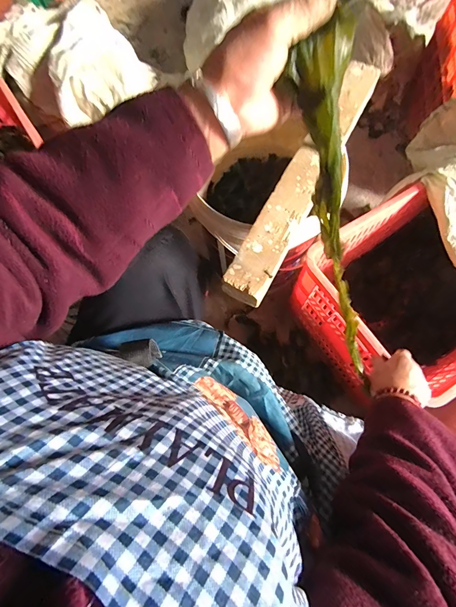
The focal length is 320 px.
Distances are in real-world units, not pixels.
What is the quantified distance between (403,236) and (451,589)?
784 millimetres

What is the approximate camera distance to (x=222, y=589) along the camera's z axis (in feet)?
0.353

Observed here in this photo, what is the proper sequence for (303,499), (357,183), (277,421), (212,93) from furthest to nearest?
(357,183) → (277,421) → (303,499) → (212,93)

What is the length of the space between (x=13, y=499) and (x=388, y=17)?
1.563 m

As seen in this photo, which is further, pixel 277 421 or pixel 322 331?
pixel 322 331

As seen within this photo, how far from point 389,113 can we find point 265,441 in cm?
123.4

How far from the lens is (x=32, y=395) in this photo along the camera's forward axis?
15.5cm

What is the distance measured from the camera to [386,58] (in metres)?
0.952

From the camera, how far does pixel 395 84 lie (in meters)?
1.061

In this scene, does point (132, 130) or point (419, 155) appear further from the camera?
point (419, 155)

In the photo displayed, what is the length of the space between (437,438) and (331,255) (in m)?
0.232

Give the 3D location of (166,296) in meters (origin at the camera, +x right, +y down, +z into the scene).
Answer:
(-0.083, -0.010, 0.431)

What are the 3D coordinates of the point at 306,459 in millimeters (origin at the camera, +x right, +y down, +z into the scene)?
(90, 180, 368)

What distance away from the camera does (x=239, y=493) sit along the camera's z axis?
138 mm

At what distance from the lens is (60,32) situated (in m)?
0.894

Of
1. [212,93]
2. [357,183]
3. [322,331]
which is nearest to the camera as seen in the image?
[212,93]

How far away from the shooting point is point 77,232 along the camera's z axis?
0.850 feet

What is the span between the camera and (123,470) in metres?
0.129

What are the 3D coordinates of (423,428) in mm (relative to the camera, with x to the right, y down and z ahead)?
(217, 139, 356)

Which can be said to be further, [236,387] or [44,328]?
[236,387]

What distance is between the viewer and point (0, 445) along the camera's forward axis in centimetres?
12.5

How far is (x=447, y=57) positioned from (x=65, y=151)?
1.148 m

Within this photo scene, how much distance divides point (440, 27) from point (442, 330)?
2.956 ft
